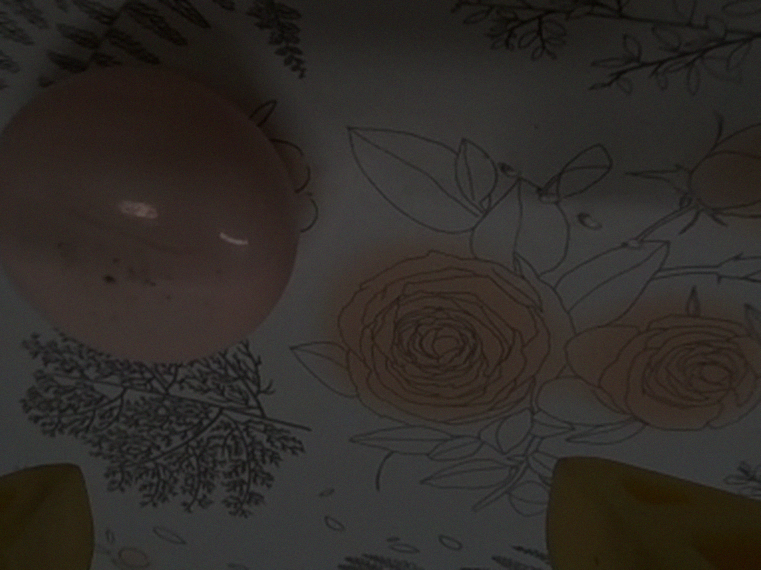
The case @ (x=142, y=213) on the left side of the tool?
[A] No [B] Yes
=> [B]
